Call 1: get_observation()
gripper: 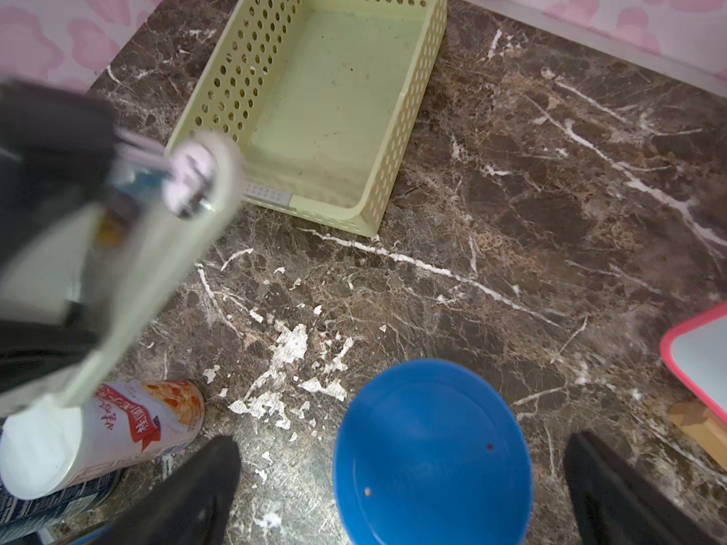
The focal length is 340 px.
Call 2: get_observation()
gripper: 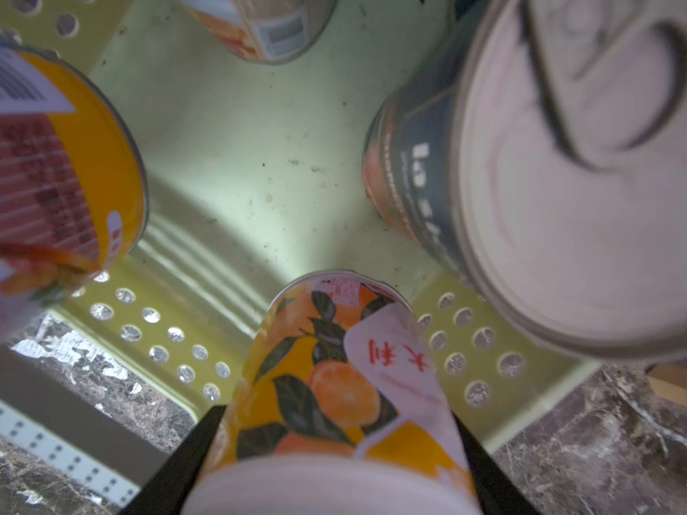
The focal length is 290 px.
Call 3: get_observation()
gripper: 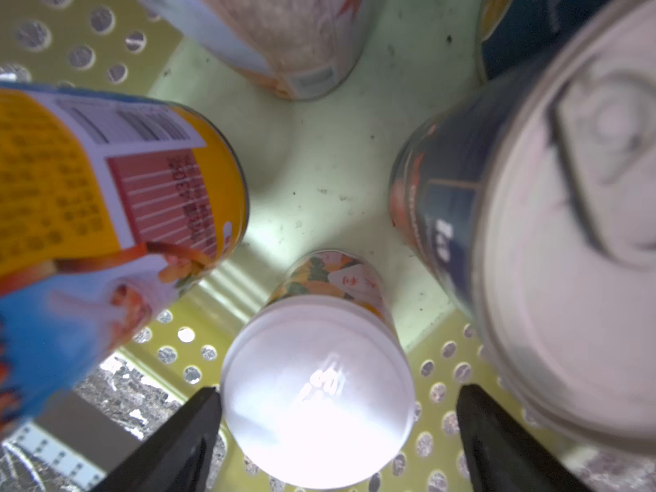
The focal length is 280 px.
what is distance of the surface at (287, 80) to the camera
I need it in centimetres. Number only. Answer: 10.4
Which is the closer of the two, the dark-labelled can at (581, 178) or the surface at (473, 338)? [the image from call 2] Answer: dark-labelled can at (581, 178)
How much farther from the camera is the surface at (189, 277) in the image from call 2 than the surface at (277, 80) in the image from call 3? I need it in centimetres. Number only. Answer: 5.3
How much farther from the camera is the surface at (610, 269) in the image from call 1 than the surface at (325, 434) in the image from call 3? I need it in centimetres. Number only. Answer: 20.9
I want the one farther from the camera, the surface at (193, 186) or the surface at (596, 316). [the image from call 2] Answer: surface at (193, 186)
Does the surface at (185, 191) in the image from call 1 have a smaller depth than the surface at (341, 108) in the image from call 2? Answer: Yes.
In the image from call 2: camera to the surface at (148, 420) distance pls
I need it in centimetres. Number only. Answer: 18.1
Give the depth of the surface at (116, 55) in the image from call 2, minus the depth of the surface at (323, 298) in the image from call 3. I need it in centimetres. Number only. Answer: 4.1
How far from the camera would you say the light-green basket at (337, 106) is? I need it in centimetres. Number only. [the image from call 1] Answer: 40.9
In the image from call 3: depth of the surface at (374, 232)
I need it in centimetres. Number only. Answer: 15.1
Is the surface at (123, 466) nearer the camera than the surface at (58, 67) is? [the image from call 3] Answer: Yes.
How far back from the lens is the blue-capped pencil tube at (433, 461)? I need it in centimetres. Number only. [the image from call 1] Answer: 11.4
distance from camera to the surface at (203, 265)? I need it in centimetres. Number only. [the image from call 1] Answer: 40.4
